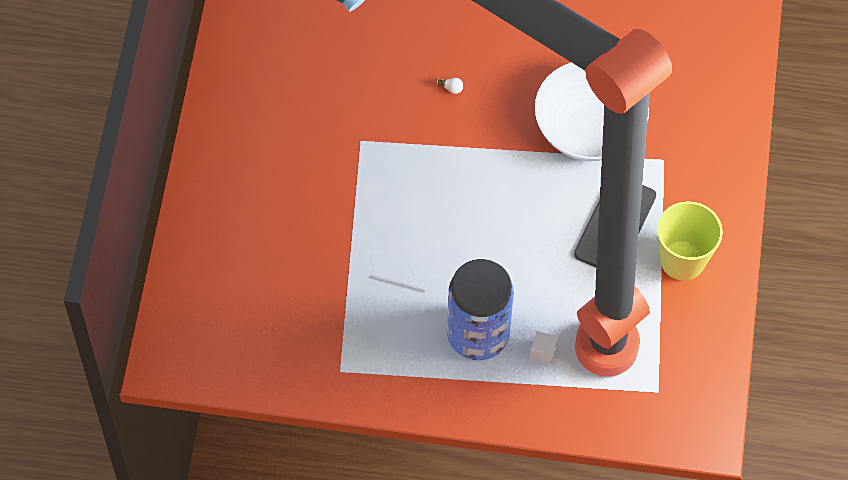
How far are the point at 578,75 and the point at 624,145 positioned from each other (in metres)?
0.685

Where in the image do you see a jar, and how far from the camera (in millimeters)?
(479, 309), 3113 millimeters

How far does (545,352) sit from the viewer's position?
3219 millimetres

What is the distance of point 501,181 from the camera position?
3.371 meters

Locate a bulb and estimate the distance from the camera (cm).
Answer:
(451, 85), 341.7 cm

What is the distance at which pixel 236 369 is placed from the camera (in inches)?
127.47

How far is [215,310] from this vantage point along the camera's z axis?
327.7 cm

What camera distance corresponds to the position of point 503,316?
10.302 ft

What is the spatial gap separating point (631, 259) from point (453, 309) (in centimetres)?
27.9

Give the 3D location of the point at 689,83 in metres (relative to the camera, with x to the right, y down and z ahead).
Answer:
(0.385, -0.227, 3.446)

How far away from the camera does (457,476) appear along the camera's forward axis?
4093 millimetres

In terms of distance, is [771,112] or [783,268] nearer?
[771,112]

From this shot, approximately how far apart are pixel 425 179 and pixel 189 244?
13.62 inches

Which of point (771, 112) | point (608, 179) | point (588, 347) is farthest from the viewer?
point (771, 112)

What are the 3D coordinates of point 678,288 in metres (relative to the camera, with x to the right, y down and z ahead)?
(0.353, 0.067, 3.299)

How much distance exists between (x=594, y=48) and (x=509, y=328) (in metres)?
0.661

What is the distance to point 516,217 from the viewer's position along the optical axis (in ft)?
10.975

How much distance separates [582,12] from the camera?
3.499 metres

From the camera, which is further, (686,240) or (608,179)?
(686,240)
